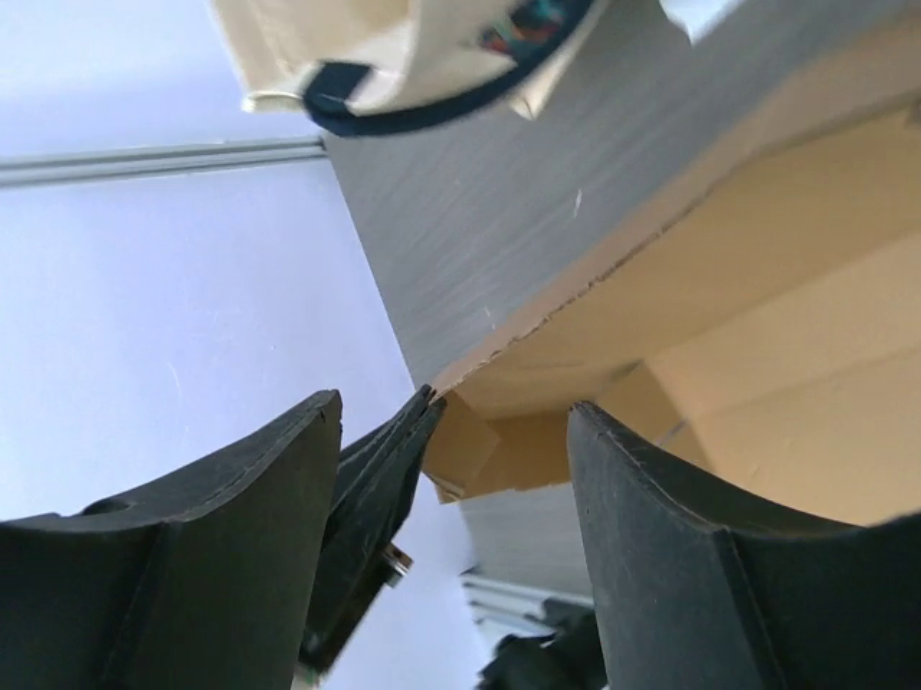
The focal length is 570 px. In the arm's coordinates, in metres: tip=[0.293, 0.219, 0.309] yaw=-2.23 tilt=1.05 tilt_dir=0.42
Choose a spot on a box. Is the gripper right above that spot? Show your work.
Box: at (740, 322)
Going straight down, the gripper lands: right of the image
Error right in the image ≈ -0.086 m
Error up in the image ≈ -0.072 m
Image right, in the arm's axes = (cos(yaw), sin(yaw)) = (cos(-2.23), sin(-2.23)) = (-0.612, -0.790)
Image up, in the arm's axes = (-sin(yaw), cos(yaw)) = (0.790, -0.612)
Move = error right × image right + error up × image up = -0.086 × (-0.612, -0.790) + (-0.072) × (0.790, -0.612) = (-0.004, 0.112) m
Goal = tip + move = (0.293, 0.219) + (-0.004, 0.112) = (0.289, 0.331) m
Distance to move = √((-0.004)² + 0.112²) = 0.112 m
Lined up (within 0.02 m)? 0.112 ≥ 0.02, so no
